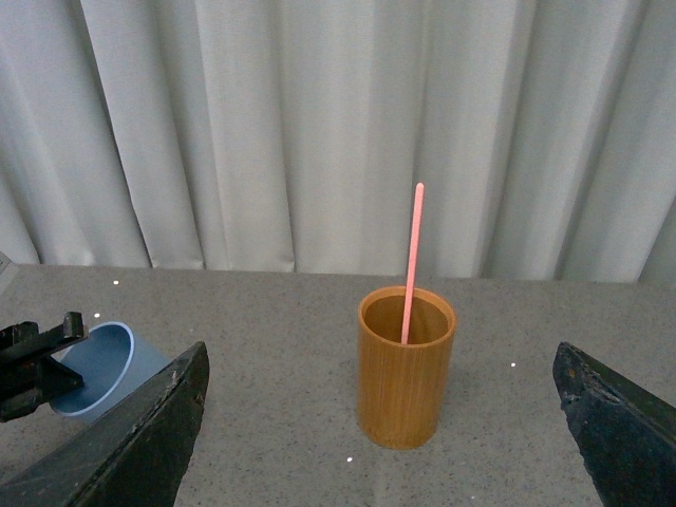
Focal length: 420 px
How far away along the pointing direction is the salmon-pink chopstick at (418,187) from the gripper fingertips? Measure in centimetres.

About 28.1 centimetres

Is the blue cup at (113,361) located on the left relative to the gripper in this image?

Yes

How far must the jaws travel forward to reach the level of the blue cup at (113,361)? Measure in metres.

About 0.191 metres

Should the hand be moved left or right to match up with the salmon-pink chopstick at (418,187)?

Right

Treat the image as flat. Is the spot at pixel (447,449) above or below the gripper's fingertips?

Below

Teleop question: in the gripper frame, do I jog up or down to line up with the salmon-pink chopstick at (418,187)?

Down

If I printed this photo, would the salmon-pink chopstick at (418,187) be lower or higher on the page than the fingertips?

Higher

